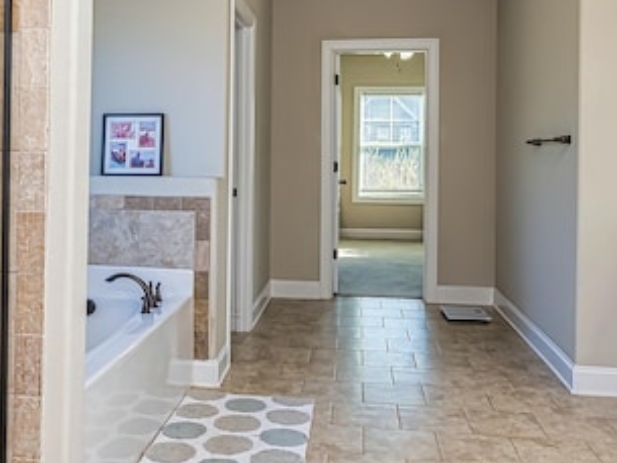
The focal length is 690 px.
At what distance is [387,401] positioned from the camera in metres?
3.32

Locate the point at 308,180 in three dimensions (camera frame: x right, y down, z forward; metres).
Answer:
(-0.01, -0.42, 5.61)

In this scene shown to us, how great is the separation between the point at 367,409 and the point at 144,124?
71.3 inches

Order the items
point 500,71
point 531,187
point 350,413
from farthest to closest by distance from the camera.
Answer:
1. point 500,71
2. point 531,187
3. point 350,413

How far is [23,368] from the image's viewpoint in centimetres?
161

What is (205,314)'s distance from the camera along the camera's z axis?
342cm

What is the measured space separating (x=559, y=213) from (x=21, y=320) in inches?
118

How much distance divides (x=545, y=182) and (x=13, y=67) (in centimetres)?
326

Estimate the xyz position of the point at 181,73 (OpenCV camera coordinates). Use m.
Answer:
(-0.68, -0.84, 3.57)

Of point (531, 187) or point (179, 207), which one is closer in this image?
point (179, 207)

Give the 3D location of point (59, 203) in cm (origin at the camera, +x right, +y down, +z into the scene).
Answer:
(-59, -7, 158)

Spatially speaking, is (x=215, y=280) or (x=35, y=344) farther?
(x=215, y=280)

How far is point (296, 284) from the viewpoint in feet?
18.6

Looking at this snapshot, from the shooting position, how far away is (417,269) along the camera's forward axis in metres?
7.35

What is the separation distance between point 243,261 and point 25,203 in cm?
303

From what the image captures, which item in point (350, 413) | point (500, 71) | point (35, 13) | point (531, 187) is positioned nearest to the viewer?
point (35, 13)

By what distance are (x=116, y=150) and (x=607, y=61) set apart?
8.18ft

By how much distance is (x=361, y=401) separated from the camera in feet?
10.8

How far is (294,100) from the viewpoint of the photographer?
557 centimetres

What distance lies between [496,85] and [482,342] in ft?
6.99

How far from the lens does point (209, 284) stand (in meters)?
3.41

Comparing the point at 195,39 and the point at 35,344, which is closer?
the point at 35,344

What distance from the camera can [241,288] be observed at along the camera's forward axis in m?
4.54
